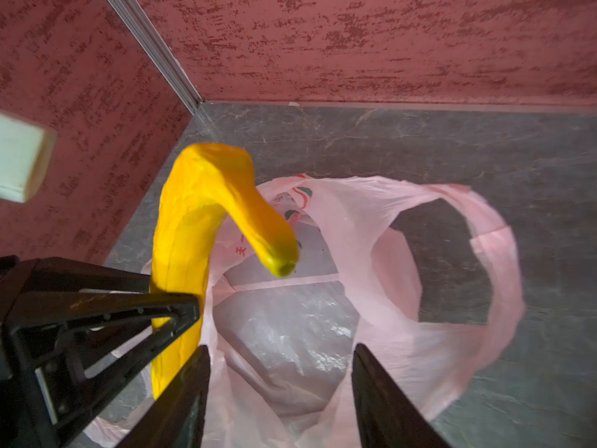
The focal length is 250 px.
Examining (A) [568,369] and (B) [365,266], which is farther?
(A) [568,369]

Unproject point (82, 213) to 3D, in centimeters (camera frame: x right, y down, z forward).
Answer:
(-45.2, -2.0, 48.7)

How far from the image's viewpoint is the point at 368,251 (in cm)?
22.9

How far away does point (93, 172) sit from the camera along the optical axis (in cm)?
48.9

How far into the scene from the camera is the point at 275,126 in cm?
52.0

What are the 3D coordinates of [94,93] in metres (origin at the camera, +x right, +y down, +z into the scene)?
(-0.408, -0.243, 0.462)

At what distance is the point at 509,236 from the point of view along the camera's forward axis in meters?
0.125

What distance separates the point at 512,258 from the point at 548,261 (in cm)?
26.0

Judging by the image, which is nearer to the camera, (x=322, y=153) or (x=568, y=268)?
(x=568, y=268)

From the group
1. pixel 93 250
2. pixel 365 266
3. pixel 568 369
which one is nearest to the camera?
pixel 365 266

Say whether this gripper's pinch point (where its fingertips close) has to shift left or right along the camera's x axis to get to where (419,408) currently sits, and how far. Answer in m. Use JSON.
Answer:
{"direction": "right", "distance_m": 0.090}

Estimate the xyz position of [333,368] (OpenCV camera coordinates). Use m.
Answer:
(0.041, 0.165, 0.318)

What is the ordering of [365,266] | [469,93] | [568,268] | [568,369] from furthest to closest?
[469,93] → [568,268] → [568,369] → [365,266]

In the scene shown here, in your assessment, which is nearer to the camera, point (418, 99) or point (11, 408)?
point (11, 408)

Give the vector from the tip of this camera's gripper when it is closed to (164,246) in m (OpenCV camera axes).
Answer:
(-0.061, -0.037, 0.031)

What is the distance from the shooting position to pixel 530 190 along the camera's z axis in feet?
1.134

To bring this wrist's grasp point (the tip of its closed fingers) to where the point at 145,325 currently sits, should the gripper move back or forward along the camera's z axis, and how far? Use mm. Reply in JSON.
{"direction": "forward", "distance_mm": 57}

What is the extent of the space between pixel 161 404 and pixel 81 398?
0.283ft

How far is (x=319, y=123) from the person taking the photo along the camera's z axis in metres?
0.490

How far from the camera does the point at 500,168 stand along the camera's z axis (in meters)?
0.367

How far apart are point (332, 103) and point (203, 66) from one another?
31.6 centimetres

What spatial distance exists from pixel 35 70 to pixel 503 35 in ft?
2.314

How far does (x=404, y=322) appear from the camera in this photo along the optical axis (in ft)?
0.732

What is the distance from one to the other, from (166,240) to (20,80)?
509 mm

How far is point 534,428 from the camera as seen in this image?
10.26 inches

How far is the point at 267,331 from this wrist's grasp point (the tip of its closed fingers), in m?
0.278

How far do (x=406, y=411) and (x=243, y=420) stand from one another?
28.1 centimetres
